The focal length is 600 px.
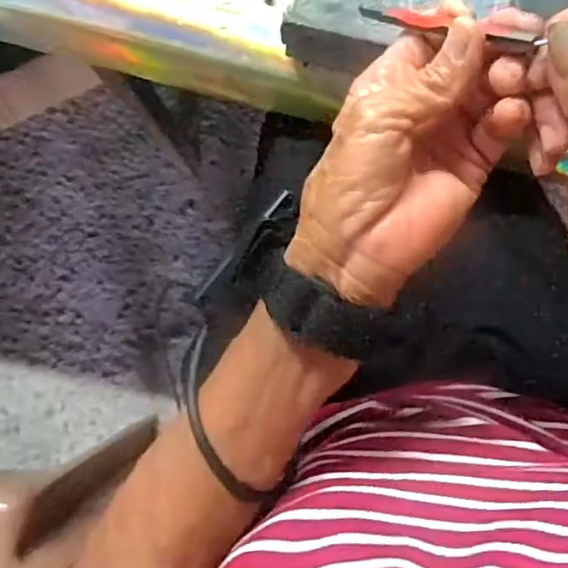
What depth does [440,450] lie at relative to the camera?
0.318 meters

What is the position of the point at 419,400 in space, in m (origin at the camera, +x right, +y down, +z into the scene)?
(0.078, 0.063, 0.341)

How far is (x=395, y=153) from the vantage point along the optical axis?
0.715 ft

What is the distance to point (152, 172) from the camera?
941 millimetres

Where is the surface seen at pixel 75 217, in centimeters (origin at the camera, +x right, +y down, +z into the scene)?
(-32.1, -11.2, 95.8)

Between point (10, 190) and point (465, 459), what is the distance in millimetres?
858

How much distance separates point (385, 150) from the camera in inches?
8.52

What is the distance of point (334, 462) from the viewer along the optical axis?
318 mm

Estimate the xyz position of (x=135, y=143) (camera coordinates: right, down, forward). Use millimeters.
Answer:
(-230, -228, 944)

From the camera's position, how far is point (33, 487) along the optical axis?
55.9 centimetres

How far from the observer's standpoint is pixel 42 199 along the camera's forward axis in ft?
3.148

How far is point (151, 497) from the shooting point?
0.907ft

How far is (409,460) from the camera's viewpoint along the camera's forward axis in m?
0.316
